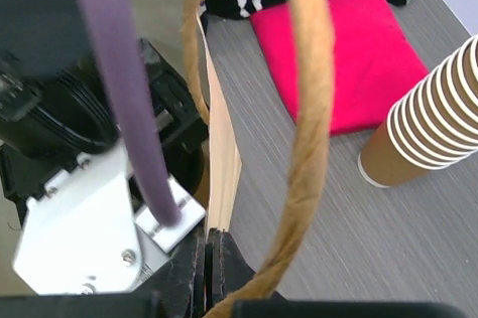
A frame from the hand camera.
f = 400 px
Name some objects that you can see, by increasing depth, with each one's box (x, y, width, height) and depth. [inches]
- brown paper cup: [412, 85, 66, 70], 14.5 in
- brown paper cup: [401, 86, 72, 76], 14.9 in
- brown paper cup: [390, 95, 53, 74], 15.9 in
- brown paper cup: [358, 114, 71, 73], 17.9 in

